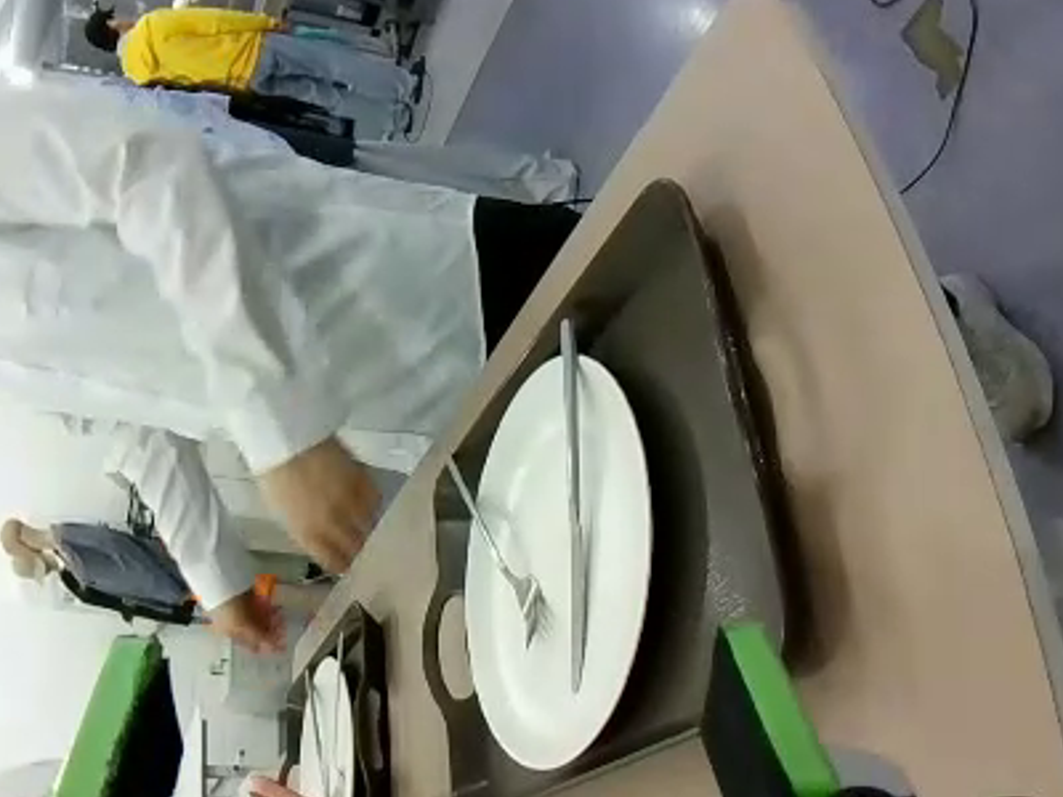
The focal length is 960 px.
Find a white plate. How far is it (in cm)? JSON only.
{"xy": [543, 721], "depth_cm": 57.3}
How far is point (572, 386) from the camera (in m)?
0.590
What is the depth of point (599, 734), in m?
0.494
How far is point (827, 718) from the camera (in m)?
0.368
